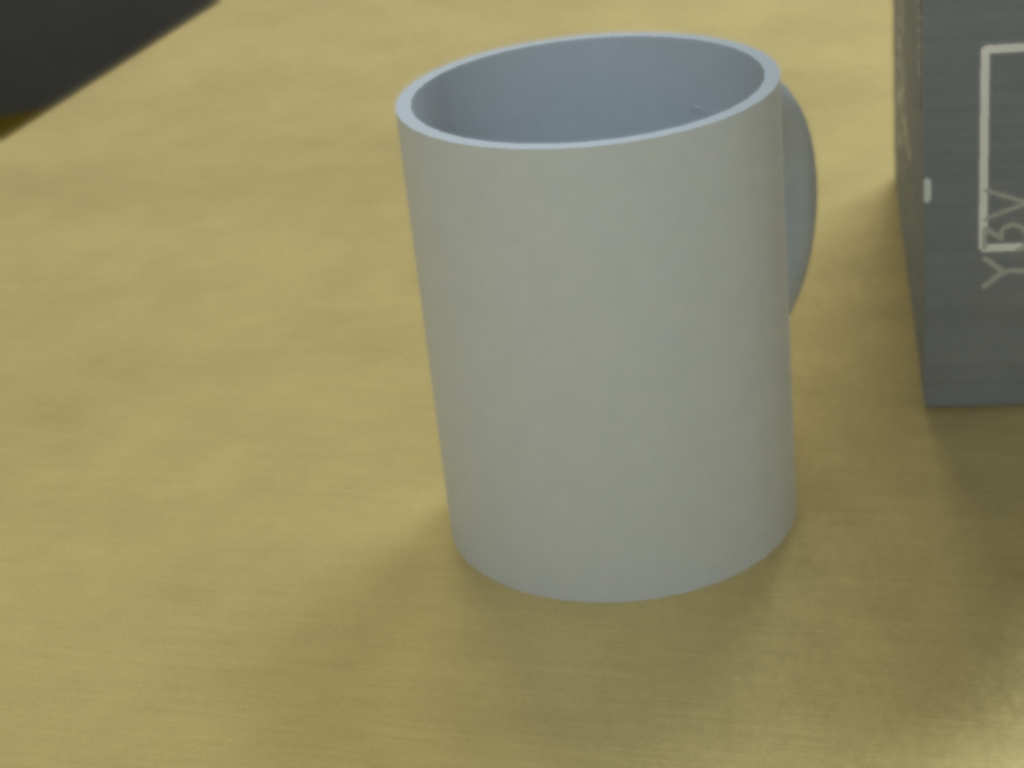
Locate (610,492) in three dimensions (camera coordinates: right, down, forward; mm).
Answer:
(19, 21, 361)

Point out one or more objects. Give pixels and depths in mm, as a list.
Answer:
- mug (611,306): 344 mm

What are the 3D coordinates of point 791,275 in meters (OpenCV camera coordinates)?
(0.065, -0.025, 0.428)

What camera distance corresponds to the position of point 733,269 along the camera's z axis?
350 millimetres

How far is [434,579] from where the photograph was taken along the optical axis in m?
0.387

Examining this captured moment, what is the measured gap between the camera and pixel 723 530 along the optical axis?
37.1 cm

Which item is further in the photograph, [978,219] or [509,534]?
[978,219]

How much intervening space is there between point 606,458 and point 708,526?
0.028m

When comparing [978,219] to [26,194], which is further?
[26,194]

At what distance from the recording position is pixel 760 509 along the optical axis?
37.6 cm

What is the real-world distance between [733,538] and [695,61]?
101mm

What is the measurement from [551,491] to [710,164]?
73 mm

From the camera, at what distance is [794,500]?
1.293ft

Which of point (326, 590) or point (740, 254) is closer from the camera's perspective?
point (740, 254)

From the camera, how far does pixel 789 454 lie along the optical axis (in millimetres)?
385

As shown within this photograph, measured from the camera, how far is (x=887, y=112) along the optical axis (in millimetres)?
635

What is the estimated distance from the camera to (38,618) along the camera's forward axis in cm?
38.9

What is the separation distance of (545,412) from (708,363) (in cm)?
3.3
